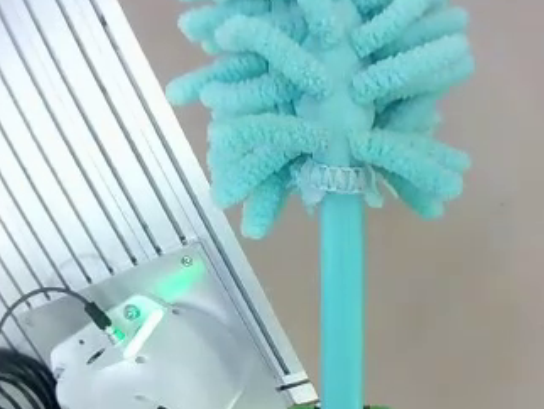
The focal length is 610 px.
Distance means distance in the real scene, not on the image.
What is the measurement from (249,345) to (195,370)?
0.273ft

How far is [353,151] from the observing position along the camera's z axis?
0.383 ft

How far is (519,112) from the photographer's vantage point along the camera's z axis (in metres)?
0.364

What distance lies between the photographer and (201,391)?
53.6 cm

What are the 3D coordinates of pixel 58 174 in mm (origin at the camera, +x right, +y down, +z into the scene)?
(-210, -32, 579)

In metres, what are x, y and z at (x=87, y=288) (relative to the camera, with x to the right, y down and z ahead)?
(-0.193, 0.084, 0.613)

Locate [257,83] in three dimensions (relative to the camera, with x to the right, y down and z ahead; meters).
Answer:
(-0.003, -0.025, 0.126)

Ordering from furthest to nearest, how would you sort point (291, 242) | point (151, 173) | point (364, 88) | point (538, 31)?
point (151, 173) → point (291, 242) → point (538, 31) → point (364, 88)

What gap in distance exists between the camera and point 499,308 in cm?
41.6

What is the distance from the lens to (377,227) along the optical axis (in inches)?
16.01

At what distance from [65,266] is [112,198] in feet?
0.331

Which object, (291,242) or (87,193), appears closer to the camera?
(291,242)

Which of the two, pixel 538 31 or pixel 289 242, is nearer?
pixel 538 31

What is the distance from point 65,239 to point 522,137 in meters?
0.447

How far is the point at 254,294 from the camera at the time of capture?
590 mm

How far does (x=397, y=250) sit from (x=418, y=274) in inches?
0.92

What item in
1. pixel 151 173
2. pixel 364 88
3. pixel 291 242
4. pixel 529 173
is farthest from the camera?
pixel 151 173

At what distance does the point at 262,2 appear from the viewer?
131 mm

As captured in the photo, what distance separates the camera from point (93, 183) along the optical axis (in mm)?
576

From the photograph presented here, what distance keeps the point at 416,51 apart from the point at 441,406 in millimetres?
400

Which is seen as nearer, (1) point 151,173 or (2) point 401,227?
(2) point 401,227

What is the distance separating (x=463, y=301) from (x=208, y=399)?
25.6 centimetres

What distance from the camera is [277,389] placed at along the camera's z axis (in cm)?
63.0
